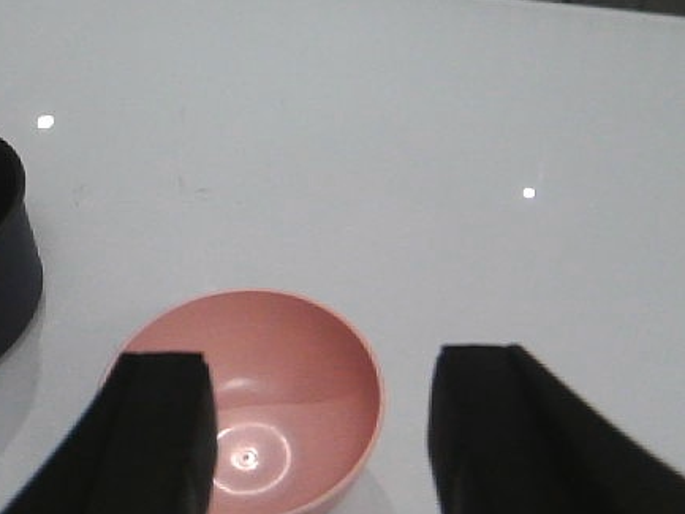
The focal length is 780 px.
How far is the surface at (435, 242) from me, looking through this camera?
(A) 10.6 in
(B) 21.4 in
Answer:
B
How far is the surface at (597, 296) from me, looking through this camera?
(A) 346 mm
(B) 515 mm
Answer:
B
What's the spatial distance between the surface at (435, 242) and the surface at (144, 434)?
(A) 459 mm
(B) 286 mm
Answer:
A
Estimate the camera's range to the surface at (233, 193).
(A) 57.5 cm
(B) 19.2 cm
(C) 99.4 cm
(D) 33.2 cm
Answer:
A
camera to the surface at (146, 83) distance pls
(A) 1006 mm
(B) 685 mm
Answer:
B
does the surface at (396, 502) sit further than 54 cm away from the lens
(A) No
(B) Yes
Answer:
A
